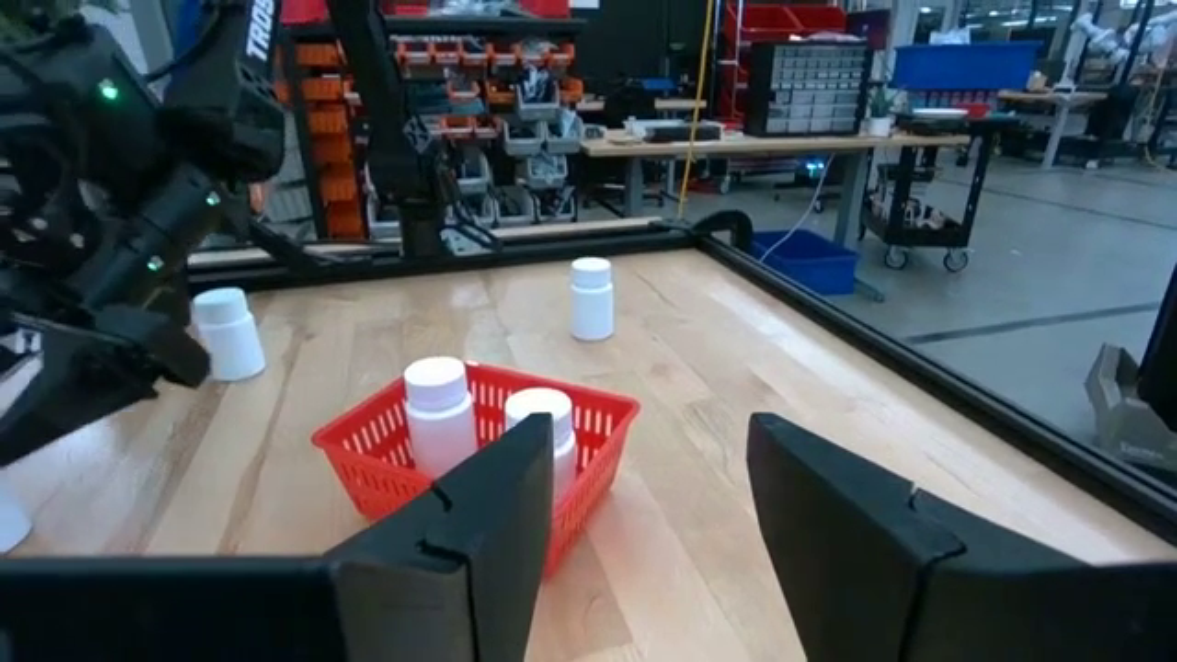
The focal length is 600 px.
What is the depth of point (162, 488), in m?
0.364
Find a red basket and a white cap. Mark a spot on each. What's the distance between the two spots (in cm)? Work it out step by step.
Red basket: pixel (381, 442), depth ≈ 35.4 cm
White cap: pixel (434, 376), depth ≈ 34.4 cm
Offset across the image ≈ 5.3 cm
Depth offset = 35.4 - 34.4 = 1.0 cm
Distance = √(offset across the image² + depth offset²) = √(5.3² + 1.0²) = 5.4 cm
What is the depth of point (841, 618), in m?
0.073
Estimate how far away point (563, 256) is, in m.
0.762
